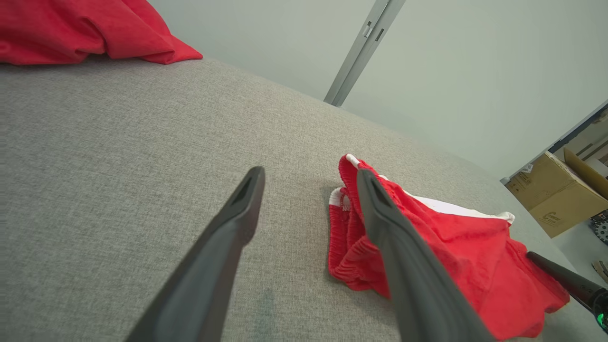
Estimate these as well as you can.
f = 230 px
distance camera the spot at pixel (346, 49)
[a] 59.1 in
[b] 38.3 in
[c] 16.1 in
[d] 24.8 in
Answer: d
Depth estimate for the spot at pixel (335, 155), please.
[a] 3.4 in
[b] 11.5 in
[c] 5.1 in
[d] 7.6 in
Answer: b
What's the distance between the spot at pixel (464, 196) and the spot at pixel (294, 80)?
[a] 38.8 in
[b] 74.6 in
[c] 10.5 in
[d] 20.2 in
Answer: d
